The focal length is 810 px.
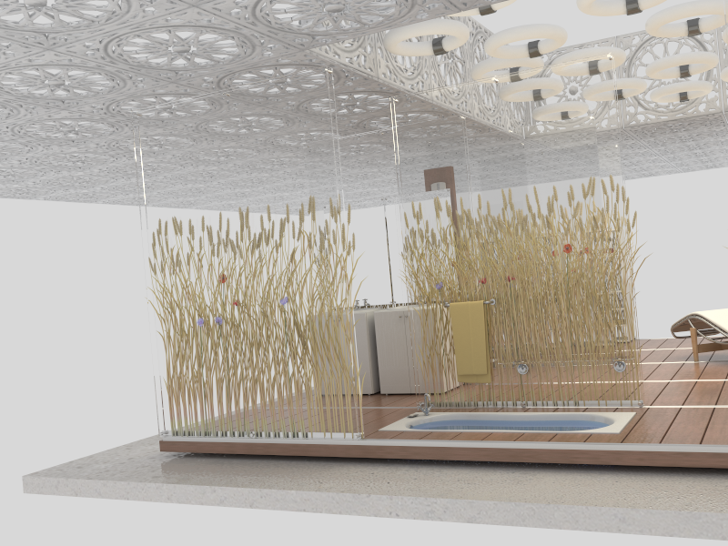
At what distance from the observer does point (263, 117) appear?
230 inches

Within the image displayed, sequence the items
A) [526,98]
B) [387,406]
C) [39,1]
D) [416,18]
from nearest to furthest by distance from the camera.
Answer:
1. [39,1]
2. [416,18]
3. [526,98]
4. [387,406]

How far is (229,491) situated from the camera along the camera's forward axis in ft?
17.2

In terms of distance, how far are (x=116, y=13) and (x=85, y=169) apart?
5794 millimetres

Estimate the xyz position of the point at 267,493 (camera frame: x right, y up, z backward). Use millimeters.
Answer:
(-617, -1405, -5123)

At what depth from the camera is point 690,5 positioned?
256 inches

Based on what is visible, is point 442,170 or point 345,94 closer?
point 442,170

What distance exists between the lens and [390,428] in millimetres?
5908

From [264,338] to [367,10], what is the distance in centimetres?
241

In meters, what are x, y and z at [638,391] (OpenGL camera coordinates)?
(2.01, -0.87, -5.93)

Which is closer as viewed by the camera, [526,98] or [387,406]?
[526,98]

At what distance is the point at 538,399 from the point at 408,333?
161 centimetres

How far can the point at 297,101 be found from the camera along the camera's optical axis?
571cm

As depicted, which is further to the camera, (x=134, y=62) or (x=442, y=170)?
(x=442, y=170)

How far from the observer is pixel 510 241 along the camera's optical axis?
6.32 m

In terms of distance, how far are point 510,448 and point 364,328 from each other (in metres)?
2.82

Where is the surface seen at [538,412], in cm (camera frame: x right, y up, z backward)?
(130, -104, -602)

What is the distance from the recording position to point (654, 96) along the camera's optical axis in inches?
388

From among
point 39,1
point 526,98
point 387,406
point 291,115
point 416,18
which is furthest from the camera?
point 387,406

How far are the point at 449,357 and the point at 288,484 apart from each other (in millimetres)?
1950

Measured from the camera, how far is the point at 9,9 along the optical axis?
178 inches

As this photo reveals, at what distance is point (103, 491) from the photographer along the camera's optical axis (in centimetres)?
577

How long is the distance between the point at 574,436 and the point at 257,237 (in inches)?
102
